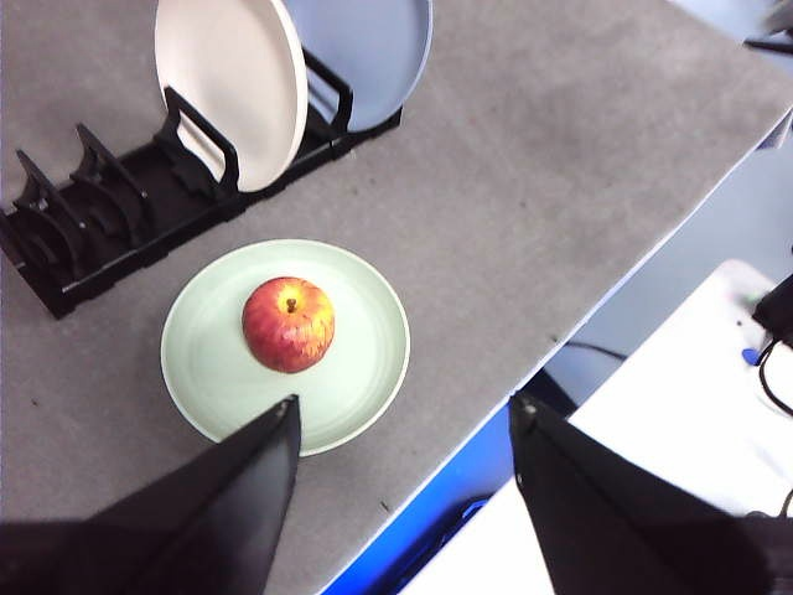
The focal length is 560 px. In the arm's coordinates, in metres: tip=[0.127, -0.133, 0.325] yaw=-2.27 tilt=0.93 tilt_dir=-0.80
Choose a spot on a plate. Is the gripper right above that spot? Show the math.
Plate: pixel (218, 387)
Going straight down, the gripper lands at: (351, 576)
Gap right in the picture ≈ -0.115 m
Gap up in the picture ≈ 0.136 m
Picture right, in the arm's axes = (cos(yaw), sin(yaw)) = (cos(-2.27), sin(-2.27)) = (-0.644, -0.765)
Picture up, in the arm's axes = (-sin(yaw), cos(yaw)) = (0.765, -0.644)
Move = gap right × picture right + gap up × picture up = -0.115 × (-0.644, -0.765) + 0.136 × (0.765, -0.644) = (0.178, 0.000) m
Goal = tip + move = (0.127, -0.133) + (0.178, 0.000) = (0.305, -0.133) m
Distance to move = √(0.178² + 0.000²) = 0.178 m
Lined up (within 0.02 m)? 0.178 ≥ 0.02, so no
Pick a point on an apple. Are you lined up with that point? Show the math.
Apple: pixel (288, 312)
Going straight down, the gripper lands at: (351, 576)
Gap right in the picture ≈ -0.059 m
Gap up in the picture ≈ 0.175 m
Picture right, in the arm's axes = (cos(yaw), sin(yaw)) = (cos(-2.27), sin(-2.27)) = (-0.644, -0.765)
Picture up, in the arm's axes = (-sin(yaw), cos(yaw)) = (0.765, -0.644)
Move = gap right × picture right + gap up × picture up = -0.059 × (-0.644, -0.765) + 0.175 × (0.765, -0.644) = (0.172, -0.068) m
Goal = tip + move = (0.127, -0.133) + (0.172, -0.068) = (0.299, -0.201) m
Distance to move = √(0.172² + (-0.068)²) = 0.185 m
Lined up (within 0.02 m)? 0.185 ≥ 0.02, so no
